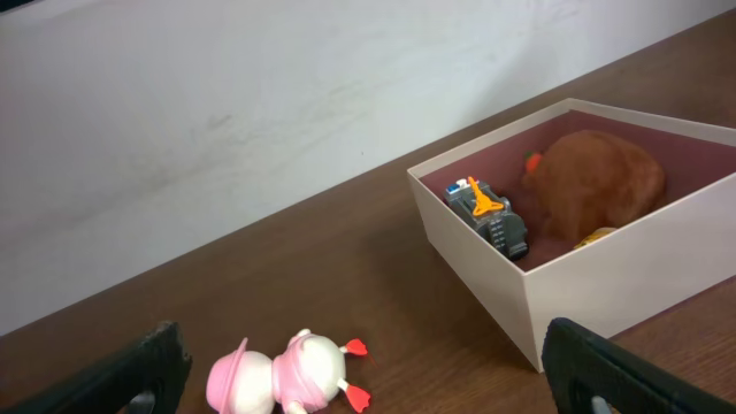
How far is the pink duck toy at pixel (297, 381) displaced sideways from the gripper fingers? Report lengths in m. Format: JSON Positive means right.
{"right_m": -0.052}

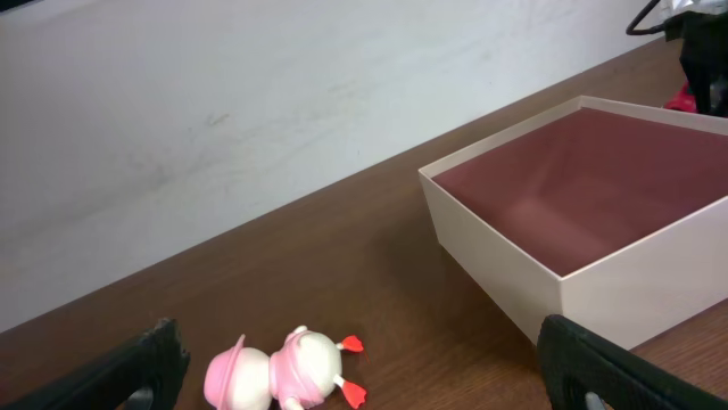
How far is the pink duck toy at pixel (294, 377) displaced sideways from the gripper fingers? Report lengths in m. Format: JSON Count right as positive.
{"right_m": -0.052}

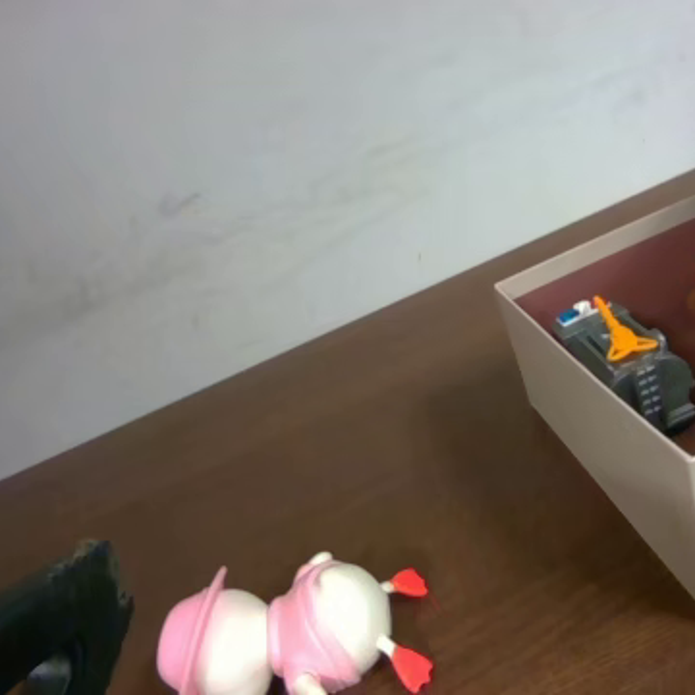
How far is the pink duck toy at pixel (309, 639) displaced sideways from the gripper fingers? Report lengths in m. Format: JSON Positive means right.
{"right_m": -0.052}

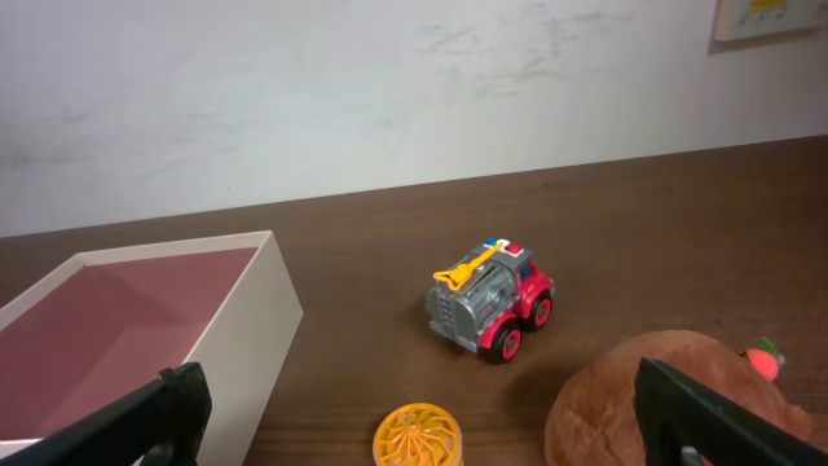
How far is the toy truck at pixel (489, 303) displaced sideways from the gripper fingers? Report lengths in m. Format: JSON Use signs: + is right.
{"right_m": 0.053}

